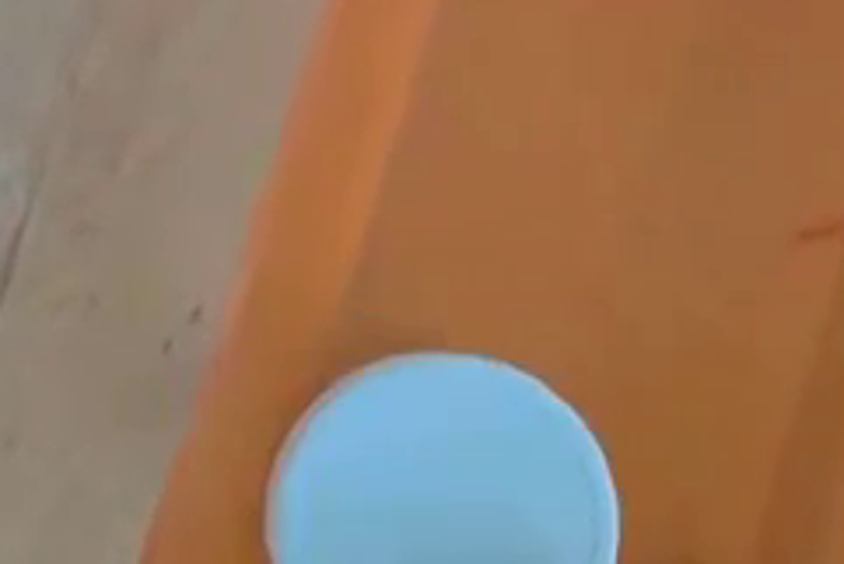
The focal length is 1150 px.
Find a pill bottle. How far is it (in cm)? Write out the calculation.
Pixel: (443, 523)
Edges: (267, 527), (621, 527)
Size in pixels = 621 - 267 = 354 px
True size: about 3.7 cm
Distance from the camera = focal length * true size / size in pixels = 1150 * 3.7 / 354 = 12.0 cm
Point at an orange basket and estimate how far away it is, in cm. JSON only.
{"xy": [758, 201], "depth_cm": 19.1}
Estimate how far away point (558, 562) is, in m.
0.119
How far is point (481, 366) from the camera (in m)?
0.119
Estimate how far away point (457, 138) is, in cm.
19.1
